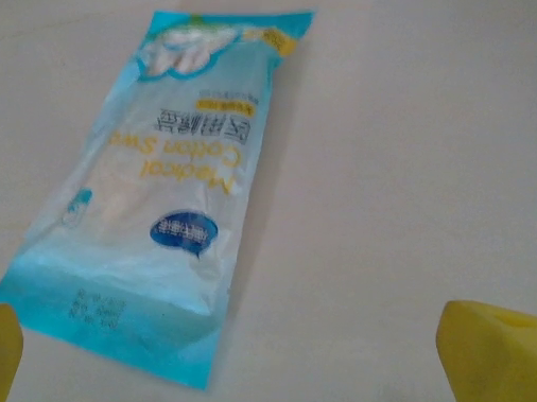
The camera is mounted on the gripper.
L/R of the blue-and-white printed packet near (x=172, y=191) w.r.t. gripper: left
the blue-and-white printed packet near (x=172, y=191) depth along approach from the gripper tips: 8.1 centimetres
